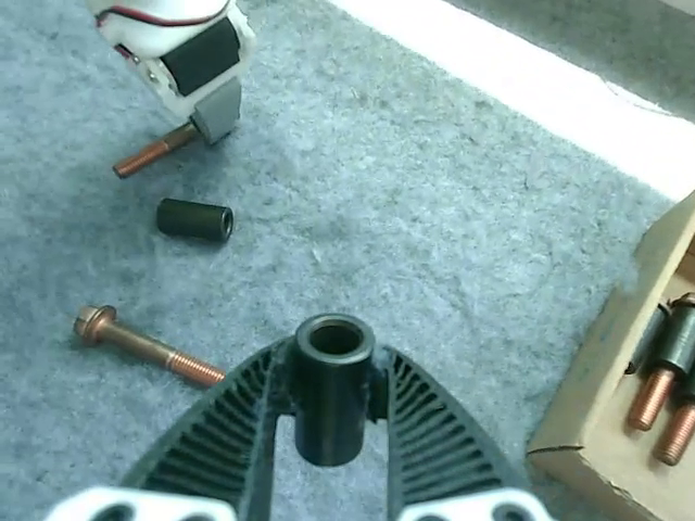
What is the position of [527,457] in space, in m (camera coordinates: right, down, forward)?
(0.075, 0.089, 0.222)

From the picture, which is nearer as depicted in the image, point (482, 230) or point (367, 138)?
point (482, 230)

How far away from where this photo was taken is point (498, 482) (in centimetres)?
8.0

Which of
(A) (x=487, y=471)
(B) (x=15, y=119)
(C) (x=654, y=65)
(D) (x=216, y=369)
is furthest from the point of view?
(C) (x=654, y=65)

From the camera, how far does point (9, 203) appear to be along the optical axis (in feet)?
0.849

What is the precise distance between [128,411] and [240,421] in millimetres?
154

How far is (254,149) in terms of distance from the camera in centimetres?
28.5

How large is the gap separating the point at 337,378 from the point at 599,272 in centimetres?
20.8

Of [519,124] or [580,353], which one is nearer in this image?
[580,353]

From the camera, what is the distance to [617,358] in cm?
19.1

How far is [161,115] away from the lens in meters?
0.290

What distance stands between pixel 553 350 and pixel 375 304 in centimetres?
9.2

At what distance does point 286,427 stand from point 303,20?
26.3cm

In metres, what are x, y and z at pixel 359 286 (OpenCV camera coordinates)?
(0.000, 0.013, 0.253)

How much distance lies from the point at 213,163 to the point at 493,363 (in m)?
0.186

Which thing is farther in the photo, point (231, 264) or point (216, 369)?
point (231, 264)

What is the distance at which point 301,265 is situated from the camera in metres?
0.256

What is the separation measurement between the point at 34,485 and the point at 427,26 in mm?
343

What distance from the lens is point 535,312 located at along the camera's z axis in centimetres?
25.3

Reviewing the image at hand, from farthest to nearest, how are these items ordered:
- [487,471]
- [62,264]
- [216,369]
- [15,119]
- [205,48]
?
[15,119]
[62,264]
[216,369]
[205,48]
[487,471]

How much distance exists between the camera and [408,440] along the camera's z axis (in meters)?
0.092

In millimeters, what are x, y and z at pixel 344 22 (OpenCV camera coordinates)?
(-11, -163, 335)

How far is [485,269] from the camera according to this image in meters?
0.262
